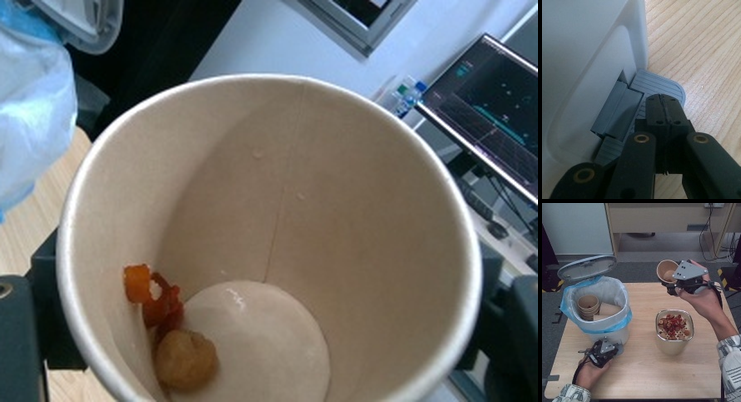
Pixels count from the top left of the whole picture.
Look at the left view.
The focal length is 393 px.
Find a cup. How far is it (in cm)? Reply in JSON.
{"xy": [335, 194], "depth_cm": 11.0}
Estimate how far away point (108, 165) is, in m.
0.083
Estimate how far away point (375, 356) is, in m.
0.090
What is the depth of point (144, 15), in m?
1.491
